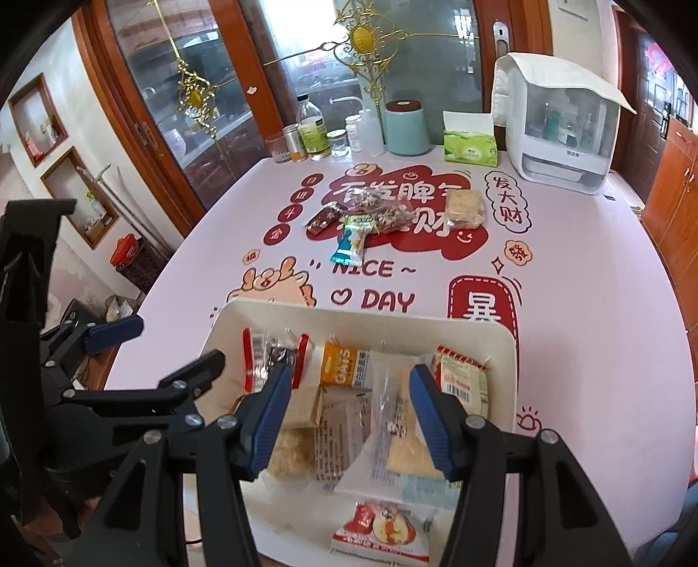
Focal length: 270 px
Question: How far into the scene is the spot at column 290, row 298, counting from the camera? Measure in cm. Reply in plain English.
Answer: The spot at column 290, row 298 lies at roughly 39.1 centimetres from the camera.

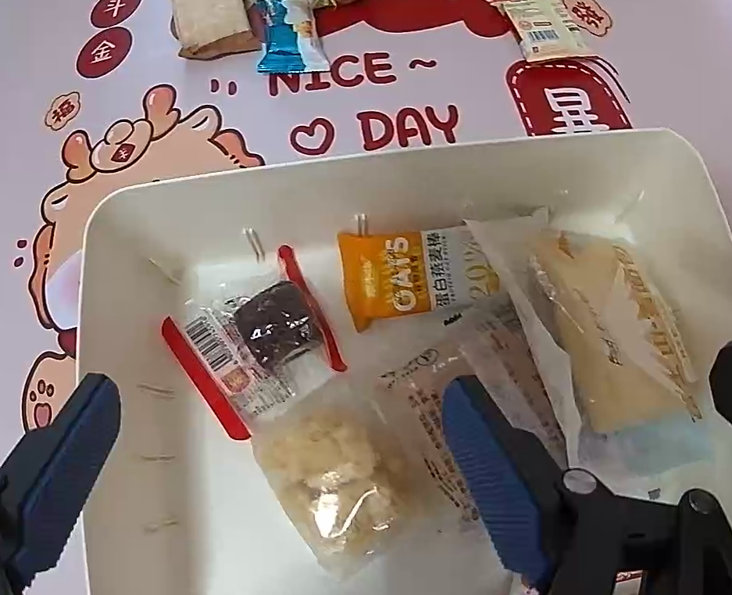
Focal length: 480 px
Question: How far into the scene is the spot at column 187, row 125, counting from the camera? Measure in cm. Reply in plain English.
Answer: The spot at column 187, row 125 lies at roughly 30.3 centimetres from the camera.

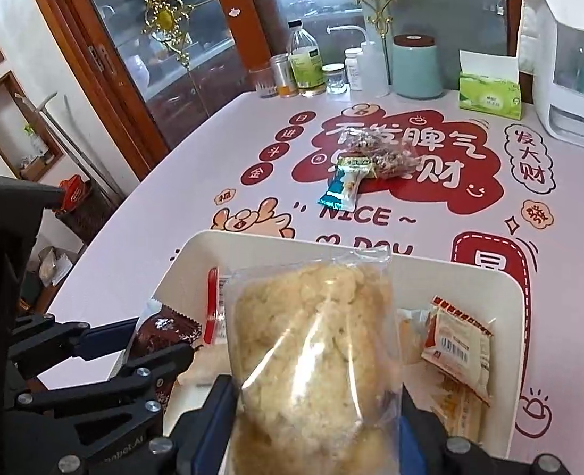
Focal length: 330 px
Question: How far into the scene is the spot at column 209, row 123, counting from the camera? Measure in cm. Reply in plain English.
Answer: The spot at column 209, row 123 lies at roughly 78.2 centimetres from the camera.

